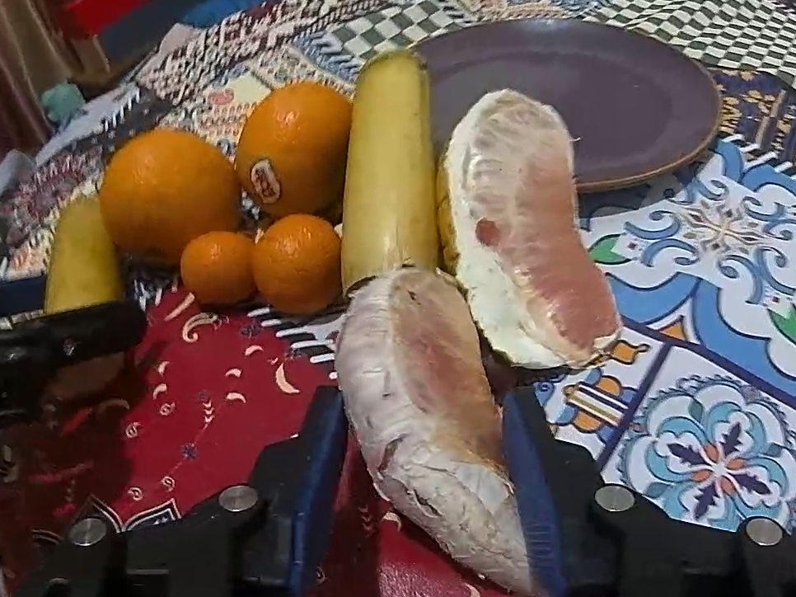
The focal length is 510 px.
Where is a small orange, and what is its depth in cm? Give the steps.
Position in the image: (295, 259)
Endpoints: (296, 214), (296, 314)
Apparent size = 314 − 214 = 100 px
Physical size ≈ 3.6 cm
Distance = focal length × physical size ÷ apparent size = 510 × 3.6 ÷ 100 = 18.4 cm
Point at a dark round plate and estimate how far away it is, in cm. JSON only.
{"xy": [639, 106], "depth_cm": 24.3}
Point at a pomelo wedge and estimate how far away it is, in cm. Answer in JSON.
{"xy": [538, 296], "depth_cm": 15.3}
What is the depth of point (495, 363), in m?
0.15
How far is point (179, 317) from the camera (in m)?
0.19
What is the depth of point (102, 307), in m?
0.15
